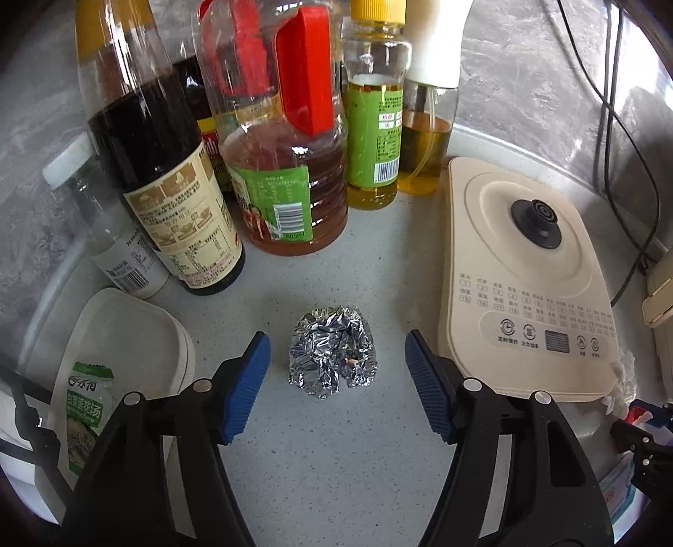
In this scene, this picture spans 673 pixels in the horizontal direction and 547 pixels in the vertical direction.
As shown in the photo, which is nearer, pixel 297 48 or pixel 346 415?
pixel 297 48

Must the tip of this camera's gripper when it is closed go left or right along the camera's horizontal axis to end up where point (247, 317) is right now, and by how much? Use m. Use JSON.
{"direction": "left", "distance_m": 0.058}

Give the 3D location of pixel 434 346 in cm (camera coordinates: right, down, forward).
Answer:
(6.1, 4.8, 14.7)

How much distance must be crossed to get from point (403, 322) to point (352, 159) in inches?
4.73

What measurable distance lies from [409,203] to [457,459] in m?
0.209

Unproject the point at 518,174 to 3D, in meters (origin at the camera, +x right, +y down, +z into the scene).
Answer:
(0.193, -0.101, 0.210)

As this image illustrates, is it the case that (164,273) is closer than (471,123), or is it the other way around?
(164,273)

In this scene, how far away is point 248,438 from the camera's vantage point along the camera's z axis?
117mm

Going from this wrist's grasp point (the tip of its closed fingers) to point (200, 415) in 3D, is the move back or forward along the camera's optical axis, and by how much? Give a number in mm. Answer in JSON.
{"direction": "back", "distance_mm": 73}

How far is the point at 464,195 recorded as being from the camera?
0.614 feet

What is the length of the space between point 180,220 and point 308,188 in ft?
0.239

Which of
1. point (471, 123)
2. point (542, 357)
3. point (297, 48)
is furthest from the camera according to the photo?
point (471, 123)

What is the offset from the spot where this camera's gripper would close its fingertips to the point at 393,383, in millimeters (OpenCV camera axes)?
(33, 30, 5)

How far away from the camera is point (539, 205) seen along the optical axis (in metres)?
0.161

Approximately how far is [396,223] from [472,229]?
6.4 centimetres

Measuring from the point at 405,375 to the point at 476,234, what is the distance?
0.107 metres

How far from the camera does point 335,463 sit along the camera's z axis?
11.0cm

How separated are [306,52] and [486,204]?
0.174m

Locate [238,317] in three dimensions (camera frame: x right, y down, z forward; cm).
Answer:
(-6.5, 3.1, 16.1)

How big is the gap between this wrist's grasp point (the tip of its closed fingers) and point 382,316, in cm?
4.2

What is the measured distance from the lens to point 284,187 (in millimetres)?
135

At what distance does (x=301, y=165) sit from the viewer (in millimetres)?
129

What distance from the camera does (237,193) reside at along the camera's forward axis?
0.151 m

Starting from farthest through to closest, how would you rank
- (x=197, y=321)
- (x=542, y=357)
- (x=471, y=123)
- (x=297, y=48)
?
(x=471, y=123) → (x=197, y=321) → (x=542, y=357) → (x=297, y=48)

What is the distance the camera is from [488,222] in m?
0.170

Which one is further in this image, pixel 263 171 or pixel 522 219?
pixel 522 219

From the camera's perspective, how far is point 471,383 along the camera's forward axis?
2.71 inches
